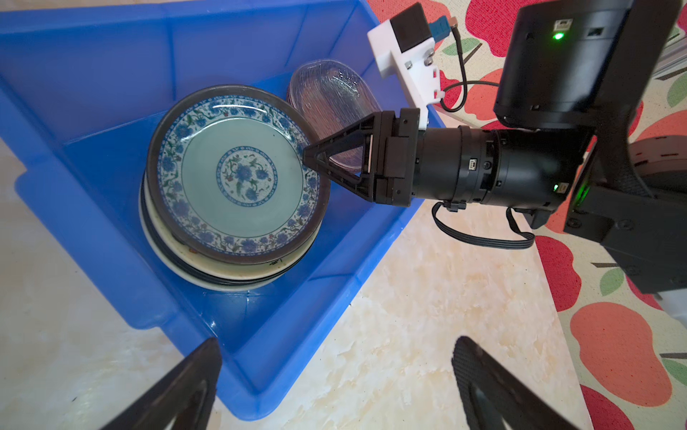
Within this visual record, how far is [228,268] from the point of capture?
196 mm

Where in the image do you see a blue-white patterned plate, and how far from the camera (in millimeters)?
[230, 175], 217 millimeters

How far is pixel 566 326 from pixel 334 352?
2.230ft

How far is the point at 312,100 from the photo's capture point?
30.2 cm

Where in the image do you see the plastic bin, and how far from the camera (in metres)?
[92,74], 0.161 metres

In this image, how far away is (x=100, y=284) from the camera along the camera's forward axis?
0.115 metres

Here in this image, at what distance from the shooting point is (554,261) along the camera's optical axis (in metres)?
0.634

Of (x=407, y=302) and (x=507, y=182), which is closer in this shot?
(x=507, y=182)

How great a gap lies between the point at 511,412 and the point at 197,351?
9.7 cm

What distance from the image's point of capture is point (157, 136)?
18.1cm

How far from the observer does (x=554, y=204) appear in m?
0.169

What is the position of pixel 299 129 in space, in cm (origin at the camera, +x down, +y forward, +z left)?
(-7.9, 24.9, 4.0)

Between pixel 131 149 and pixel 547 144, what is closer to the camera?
pixel 547 144

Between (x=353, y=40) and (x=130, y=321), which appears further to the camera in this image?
(x=353, y=40)

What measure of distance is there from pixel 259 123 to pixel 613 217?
26.6cm

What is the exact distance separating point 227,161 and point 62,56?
0.108m

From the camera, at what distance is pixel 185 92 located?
0.778 ft

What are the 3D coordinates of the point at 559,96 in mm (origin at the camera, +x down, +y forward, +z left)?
(-62, 140, -129)

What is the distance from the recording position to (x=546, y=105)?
0.144 metres
